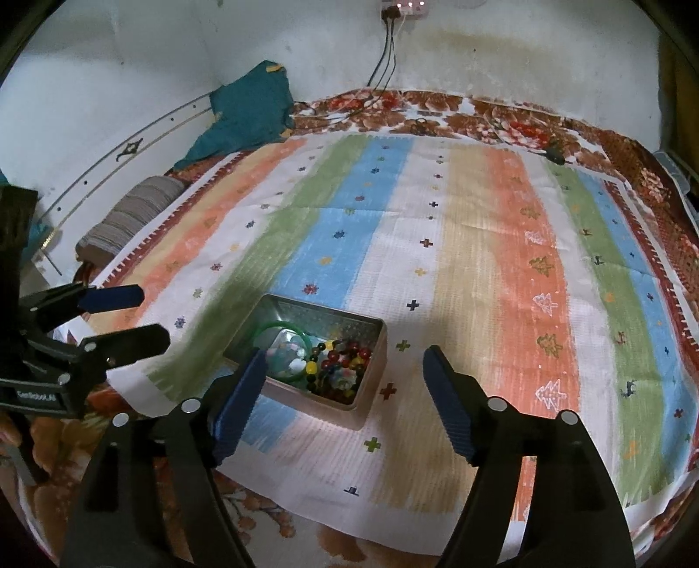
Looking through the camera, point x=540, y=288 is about 31.0 cm away.
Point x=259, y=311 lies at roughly 28.6 cm from the camera.
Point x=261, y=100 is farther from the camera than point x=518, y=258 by 53.7 cm.
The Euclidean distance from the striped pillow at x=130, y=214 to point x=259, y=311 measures 64.9 cm.
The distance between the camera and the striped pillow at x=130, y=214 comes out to 57.0 cm.
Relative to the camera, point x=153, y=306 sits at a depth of 38.4 cm.
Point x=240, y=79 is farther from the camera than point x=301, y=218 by 43.6 cm.
